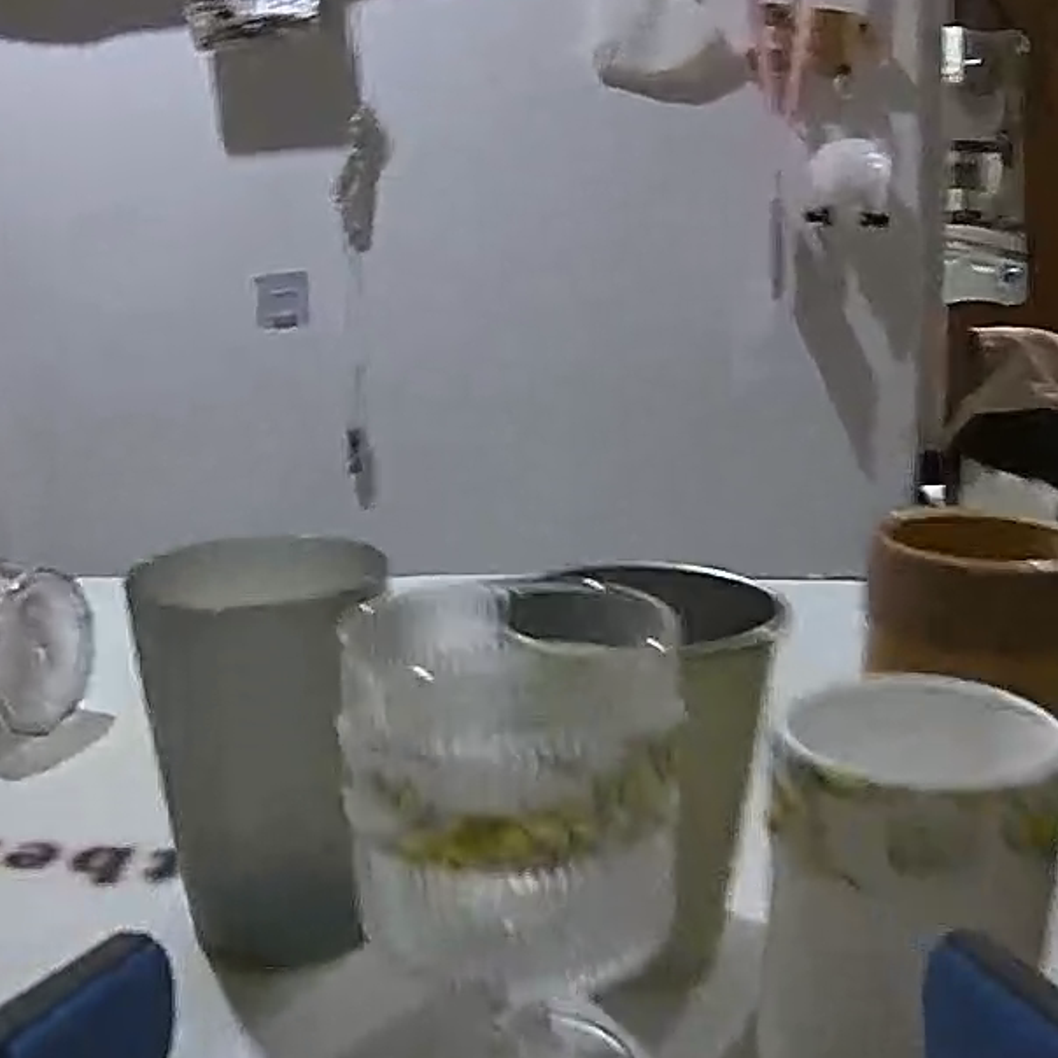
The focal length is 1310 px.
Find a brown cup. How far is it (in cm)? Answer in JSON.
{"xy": [985, 599], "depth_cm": 33.6}
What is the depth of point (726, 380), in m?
1.332
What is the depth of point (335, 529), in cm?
139.3
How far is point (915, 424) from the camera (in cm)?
134.5
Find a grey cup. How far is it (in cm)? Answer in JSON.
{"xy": [235, 622], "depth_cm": 33.3}
